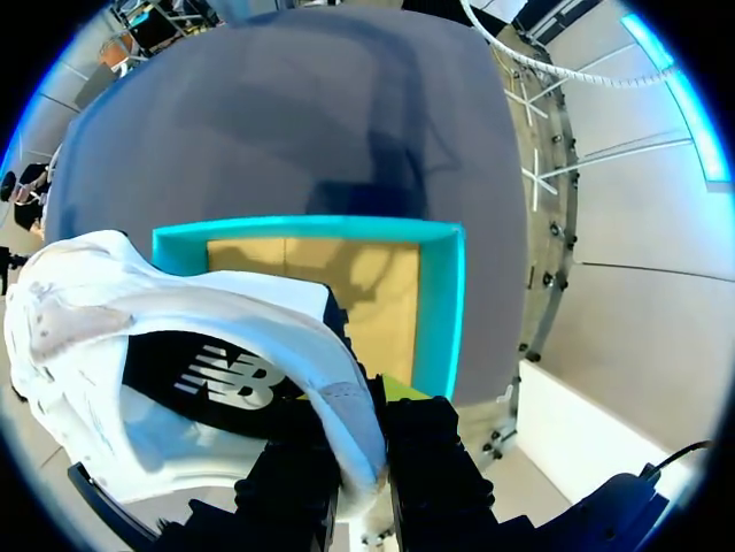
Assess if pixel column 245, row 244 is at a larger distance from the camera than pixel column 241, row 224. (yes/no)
yes
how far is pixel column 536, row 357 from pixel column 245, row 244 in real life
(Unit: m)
1.699 metres
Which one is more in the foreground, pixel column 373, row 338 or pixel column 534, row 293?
pixel column 373, row 338
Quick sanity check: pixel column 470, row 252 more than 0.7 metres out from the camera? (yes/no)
no
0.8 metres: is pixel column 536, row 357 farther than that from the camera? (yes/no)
yes
